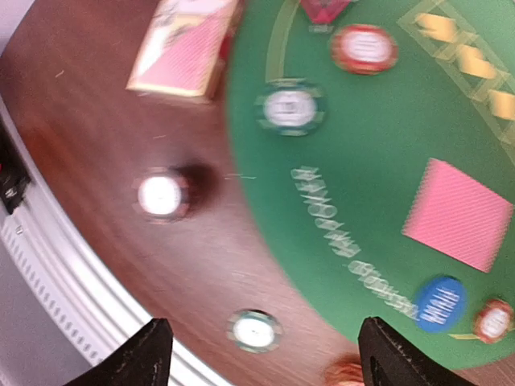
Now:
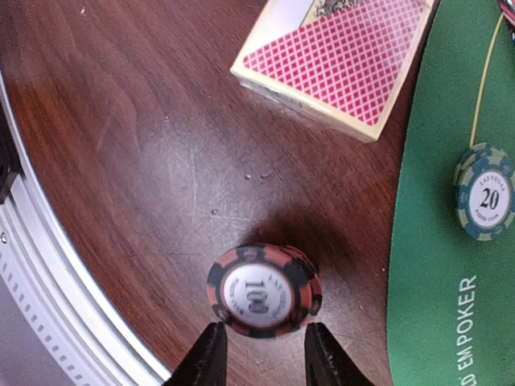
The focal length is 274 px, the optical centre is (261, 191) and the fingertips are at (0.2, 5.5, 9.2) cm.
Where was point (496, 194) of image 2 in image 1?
[295, 103]
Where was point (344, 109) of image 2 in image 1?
[185, 87]
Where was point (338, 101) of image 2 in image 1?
[182, 84]
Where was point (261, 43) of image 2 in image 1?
[144, 69]
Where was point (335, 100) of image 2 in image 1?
[180, 84]
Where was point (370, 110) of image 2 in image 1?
[198, 82]
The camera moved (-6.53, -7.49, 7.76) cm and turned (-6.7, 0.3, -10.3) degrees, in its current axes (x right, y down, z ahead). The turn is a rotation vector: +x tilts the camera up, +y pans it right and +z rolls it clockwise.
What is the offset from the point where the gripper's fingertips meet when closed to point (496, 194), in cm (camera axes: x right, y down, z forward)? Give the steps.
In image 1: (295, 103)
Lens distortion: too large to triangulate
Estimated depth ≈ 9.5 cm
Right of the camera ≈ 11.0 cm
Down from the camera ≈ 0.1 cm
Offset = (right, down, depth) - fingertips = (11.0, 0.1, 9.5) - (0.2, 5.5, 9.2) = (10.8, -5.4, 0.3) cm
Would the fingertips close on that exact spot? no
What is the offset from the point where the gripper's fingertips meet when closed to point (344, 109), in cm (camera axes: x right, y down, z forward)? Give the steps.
In image 1: (185, 87)
Lens distortion: too large to triangulate
Estimated depth ≈ 9.7 cm
Right of the camera ≈ 3.1 cm
Down from the camera ≈ -3.1 cm
Offset = (right, down, depth) - fingertips = (3.1, -3.1, 9.7) - (0.2, 5.5, 9.2) = (2.9, -8.6, 0.5) cm
Would the fingertips close on that exact spot? no
